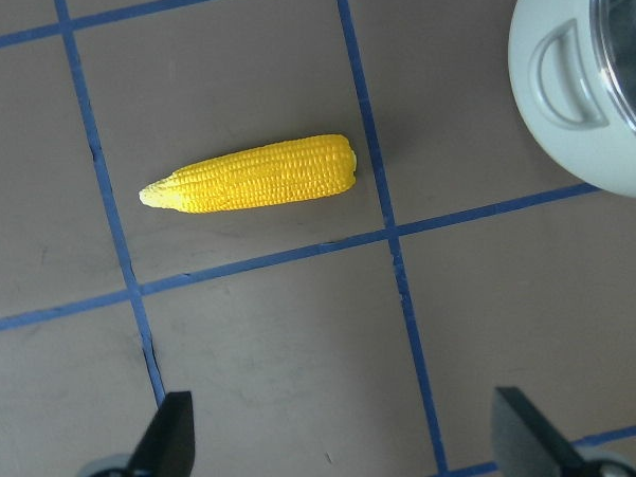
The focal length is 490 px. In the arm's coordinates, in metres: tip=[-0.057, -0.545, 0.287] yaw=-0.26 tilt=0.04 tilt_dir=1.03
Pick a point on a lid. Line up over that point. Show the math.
Lid: pixel (616, 70)
Spot straight below the gripper: (310, 268)
Error right in the image ≈ 0.189 m
Error up in the image ≈ 0.144 m
Image right, in the arm's axes = (cos(yaw), sin(yaw)) = (cos(-0.26), sin(-0.26)) = (0.966, -0.257)
Image up, in the arm's axes = (-sin(yaw), cos(yaw)) = (0.257, 0.966)
Move = error right × image right + error up × image up = 0.189 × (0.966, -0.257) + 0.144 × (0.257, 0.966) = (0.220, 0.091) m
Target = tip + move = (-0.057, -0.545) + (0.220, 0.091) = (0.163, -0.454) m
Distance to move = √(0.220² + 0.091²) = 0.238 m
Lined up before moving (within 0.02 m)? 0.238 ≥ 0.02, so no
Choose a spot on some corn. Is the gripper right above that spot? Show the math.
Corn: pixel (312, 167)
Spot straight below the gripper: (310, 268)
Error right in the image ≈ 0.001 m
Error up in the image ≈ 0.088 m
Image right, in the arm's axes = (cos(yaw), sin(yaw)) = (cos(-0.26), sin(-0.26)) = (0.966, -0.257)
Image up, in the arm's axes = (-sin(yaw), cos(yaw)) = (0.257, 0.966)
Move = error right × image right + error up × image up = 0.001 × (0.966, -0.257) + 0.088 × (0.257, 0.966) = (0.024, 0.085) m
Target = tip + move = (-0.057, -0.545) + (0.024, 0.085) = (-0.033, -0.460) m
Distance to move = √(0.024² + 0.085²) = 0.088 m
Lined up (within 0.02 m)? 0.088 ≥ 0.02, so no
